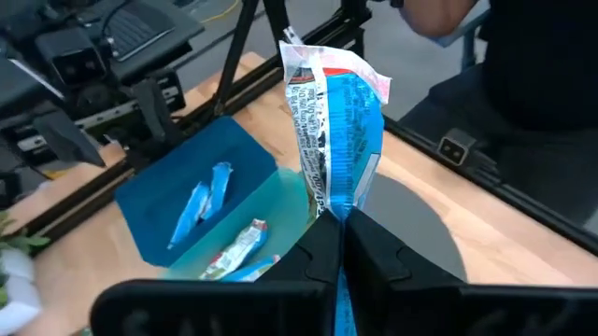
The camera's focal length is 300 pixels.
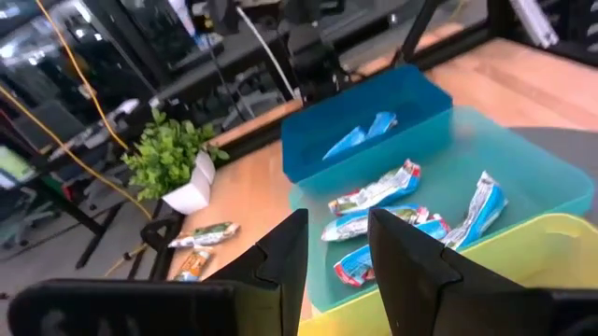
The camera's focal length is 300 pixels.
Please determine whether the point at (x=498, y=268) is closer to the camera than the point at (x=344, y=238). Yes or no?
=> Yes.
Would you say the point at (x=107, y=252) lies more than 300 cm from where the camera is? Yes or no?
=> No.
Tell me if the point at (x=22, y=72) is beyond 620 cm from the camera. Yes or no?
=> No.
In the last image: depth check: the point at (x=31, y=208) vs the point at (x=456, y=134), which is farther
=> The point at (x=31, y=208) is further.
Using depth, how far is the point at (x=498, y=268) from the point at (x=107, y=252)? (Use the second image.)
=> Around 286.7 cm.
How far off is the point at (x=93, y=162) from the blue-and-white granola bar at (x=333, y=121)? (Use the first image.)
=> Best guess: 29.5 cm.
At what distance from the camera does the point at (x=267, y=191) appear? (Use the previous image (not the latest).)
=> It's roughly 50.5 cm from the lens.
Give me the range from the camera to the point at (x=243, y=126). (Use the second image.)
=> Looks like 81.7 cm.
